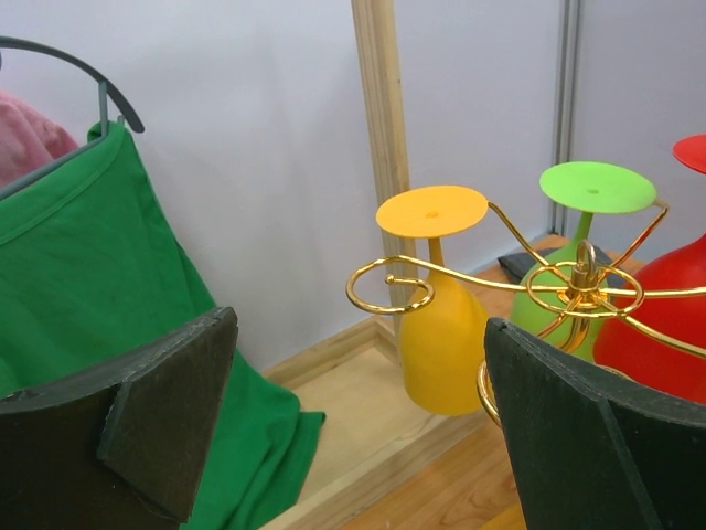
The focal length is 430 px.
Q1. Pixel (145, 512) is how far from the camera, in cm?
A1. 9.1 cm.

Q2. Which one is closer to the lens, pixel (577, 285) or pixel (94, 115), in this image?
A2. Pixel (577, 285).

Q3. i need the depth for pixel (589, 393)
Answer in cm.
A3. 8.3 cm.

